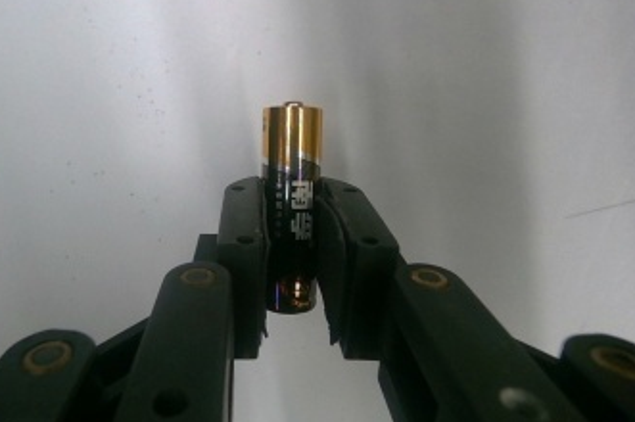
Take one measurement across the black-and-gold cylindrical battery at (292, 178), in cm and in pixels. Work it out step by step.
True span ≈ 4.8 cm
Endpoints: (292, 102), (292, 311)
Span in the image = 311 - 102 = 209 px
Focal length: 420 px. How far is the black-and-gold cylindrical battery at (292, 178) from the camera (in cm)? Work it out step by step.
Depth = focal length · true span / span in the image = 420 · 4.8 / 209 = 9.6 cm
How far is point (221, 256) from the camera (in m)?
0.077
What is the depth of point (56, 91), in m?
0.132
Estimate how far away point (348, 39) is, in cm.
13.1
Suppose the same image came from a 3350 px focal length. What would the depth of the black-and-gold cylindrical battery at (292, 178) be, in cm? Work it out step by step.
Depth = focal length · true span / span in the image = 3350 · 4.8 / 209 = 76.9 cm
